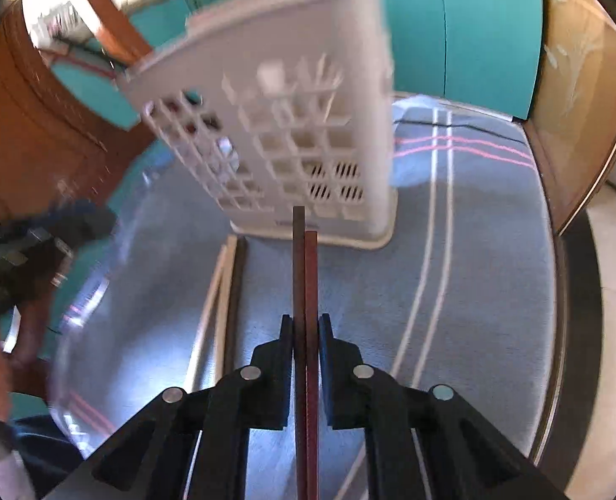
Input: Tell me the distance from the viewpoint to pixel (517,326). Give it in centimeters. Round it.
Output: 11 centimeters
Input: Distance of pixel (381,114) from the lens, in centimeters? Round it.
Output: 9 centimeters
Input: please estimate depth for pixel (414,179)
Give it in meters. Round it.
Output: 0.18 meters
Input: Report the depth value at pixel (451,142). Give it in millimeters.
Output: 185 millimeters
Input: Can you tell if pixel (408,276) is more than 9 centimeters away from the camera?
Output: Yes
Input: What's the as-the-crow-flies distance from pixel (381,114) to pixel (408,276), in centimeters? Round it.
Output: 10 centimeters
